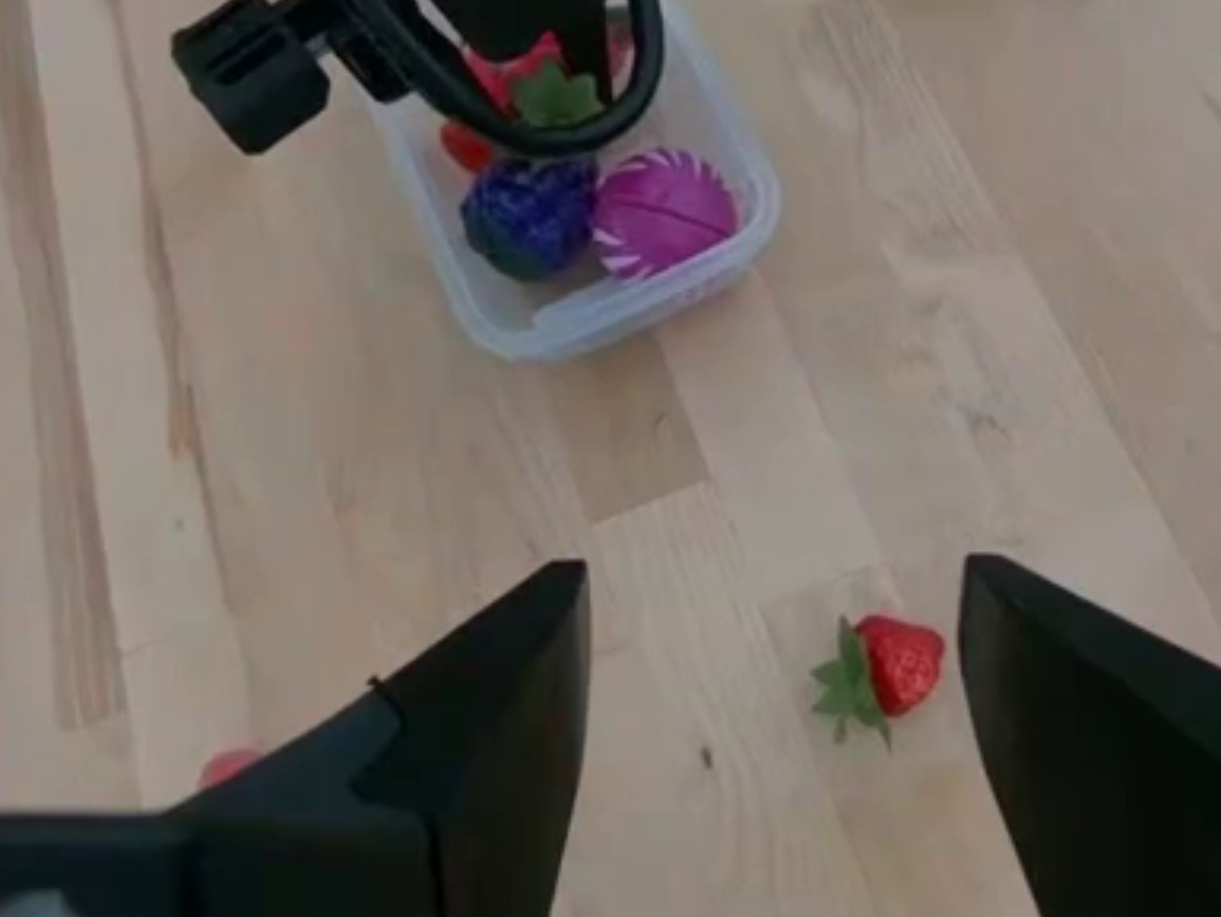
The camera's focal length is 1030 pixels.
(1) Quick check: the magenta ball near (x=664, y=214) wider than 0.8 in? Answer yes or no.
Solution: yes
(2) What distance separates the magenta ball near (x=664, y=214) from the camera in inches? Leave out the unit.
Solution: 14.4
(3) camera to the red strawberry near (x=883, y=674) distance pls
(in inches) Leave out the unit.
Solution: 12.7
